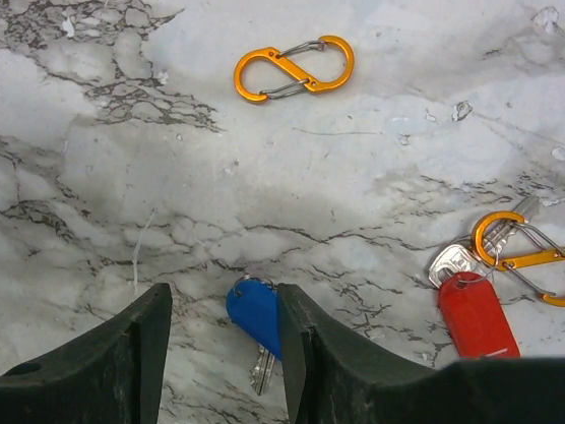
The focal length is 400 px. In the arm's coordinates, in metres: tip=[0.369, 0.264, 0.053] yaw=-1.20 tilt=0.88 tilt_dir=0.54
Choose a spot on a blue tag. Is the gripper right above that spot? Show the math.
Blue tag: at (252, 298)
Spot straight below the gripper: (239, 281)
Gap right in the image ≈ 0.006 m
Gap up in the image ≈ -0.007 m
Image right, in the arm's axes = (cos(yaw), sin(yaw)) = (cos(-1.20), sin(-1.20)) = (0.362, -0.932)
Image up, in the arm's axes = (-sin(yaw), cos(yaw)) = (0.932, 0.362)
Move = gap right × image right + gap up × image up = 0.006 × (0.362, -0.932) + (-0.007) × (0.932, 0.362) = (-0.004, -0.008) m
New position = tip + move = (0.369, 0.264) + (-0.004, -0.008) = (0.365, 0.256) m
Distance to move = √((-0.004)² + (-0.008)²) = 0.009 m
Lined up (within 0.02 m)? 0.009 < 0.02, so yes
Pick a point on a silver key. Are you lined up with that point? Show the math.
Silver key: at (261, 372)
Spot straight below the gripper: (239, 281)
Gap right in the image ≈ 0.009 m
Gap up in the image ≈ -0.043 m
Image right, in the arm's axes = (cos(yaw), sin(yaw)) = (cos(-1.20), sin(-1.20)) = (0.362, -0.932)
Image up, in the arm's axes = (-sin(yaw), cos(yaw)) = (0.932, 0.362)
Move = gap right × image right + gap up × image up = 0.009 × (0.362, -0.932) + (-0.043) × (0.932, 0.362) = (-0.037, -0.024) m
New position = tip + move = (0.369, 0.264) + (-0.037, -0.024) = (0.332, 0.240) m
Distance to move = √((-0.037)² + (-0.024)²) = 0.044 m
Lined up (within 0.02 m)? 0.044 ≥ 0.02, so no
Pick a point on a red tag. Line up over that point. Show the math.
Red tag: at (474, 313)
Spot straight below the gripper: (239, 281)
Gap right in the image ≈ 0.098 m
Gap up in the image ≈ -0.011 m
Image right, in the arm's axes = (cos(yaw), sin(yaw)) = (cos(-1.20), sin(-1.20)) = (0.362, -0.932)
Image up, in the arm's axes = (-sin(yaw), cos(yaw)) = (0.932, 0.362)
Move = gap right × image right + gap up × image up = 0.098 × (0.362, -0.932) + (-0.011) × (0.932, 0.362) = (0.025, -0.095) m
New position = tip + move = (0.369, 0.264) + (0.025, -0.095) = (0.394, 0.169) m
Distance to move = √(0.025² + (-0.095)²) = 0.098 m
Lined up before moving (within 0.02 m)? 0.098 ≥ 0.02, so no
